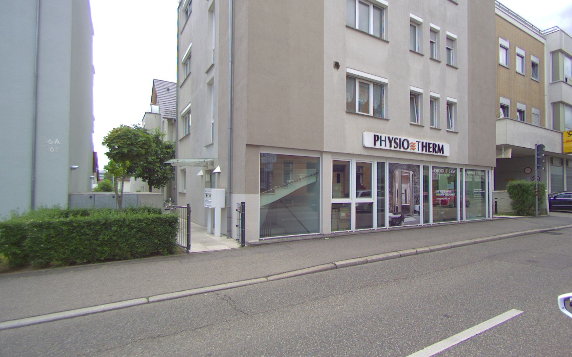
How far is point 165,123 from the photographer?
23.4 m

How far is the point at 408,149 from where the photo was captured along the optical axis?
11.2m

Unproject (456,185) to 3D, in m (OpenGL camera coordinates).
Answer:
(7.69, -0.21, -13.38)

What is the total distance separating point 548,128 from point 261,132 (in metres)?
24.7

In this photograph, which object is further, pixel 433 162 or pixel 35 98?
pixel 433 162

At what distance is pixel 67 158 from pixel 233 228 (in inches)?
246

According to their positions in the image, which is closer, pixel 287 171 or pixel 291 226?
pixel 287 171

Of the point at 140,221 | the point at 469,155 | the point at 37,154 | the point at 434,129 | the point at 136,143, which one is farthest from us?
the point at 469,155

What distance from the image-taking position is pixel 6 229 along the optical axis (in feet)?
16.9

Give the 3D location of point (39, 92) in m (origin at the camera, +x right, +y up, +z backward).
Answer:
(-7.63, 2.59, -9.01)

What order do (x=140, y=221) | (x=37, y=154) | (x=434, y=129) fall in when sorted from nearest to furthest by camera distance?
(x=140, y=221) → (x=37, y=154) → (x=434, y=129)

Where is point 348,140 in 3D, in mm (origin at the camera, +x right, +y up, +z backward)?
(1986, 1273, -9711)

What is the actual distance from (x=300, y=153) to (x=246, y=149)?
194 centimetres

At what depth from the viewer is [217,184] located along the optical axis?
9737mm

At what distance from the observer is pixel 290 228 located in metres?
10.7

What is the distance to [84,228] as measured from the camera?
5.65 meters

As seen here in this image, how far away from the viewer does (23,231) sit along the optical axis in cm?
539

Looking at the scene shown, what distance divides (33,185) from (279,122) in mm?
7710

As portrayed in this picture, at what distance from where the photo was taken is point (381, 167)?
428 inches

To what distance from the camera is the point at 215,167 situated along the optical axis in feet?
31.8

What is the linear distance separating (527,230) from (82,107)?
19.9 meters

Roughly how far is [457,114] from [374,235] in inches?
315

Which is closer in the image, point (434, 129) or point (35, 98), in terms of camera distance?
point (35, 98)
